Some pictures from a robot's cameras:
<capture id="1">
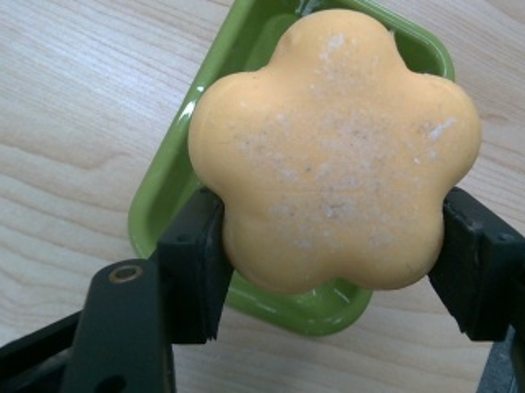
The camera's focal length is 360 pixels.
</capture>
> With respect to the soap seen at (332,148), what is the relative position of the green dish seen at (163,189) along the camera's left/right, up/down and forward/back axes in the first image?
Left 5.4cm, down 0.8cm, forward 4.7cm.
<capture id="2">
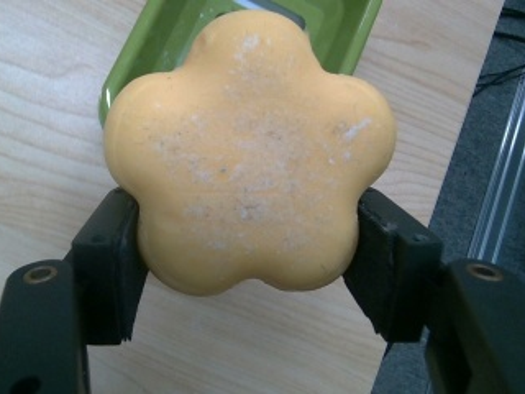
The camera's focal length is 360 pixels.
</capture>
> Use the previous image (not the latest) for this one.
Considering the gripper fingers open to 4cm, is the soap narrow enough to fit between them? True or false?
False.
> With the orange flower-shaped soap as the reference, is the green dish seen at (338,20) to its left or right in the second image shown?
Right.
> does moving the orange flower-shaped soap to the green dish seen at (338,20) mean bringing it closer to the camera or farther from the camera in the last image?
Farther.
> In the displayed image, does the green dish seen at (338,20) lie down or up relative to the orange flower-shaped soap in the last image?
Up.
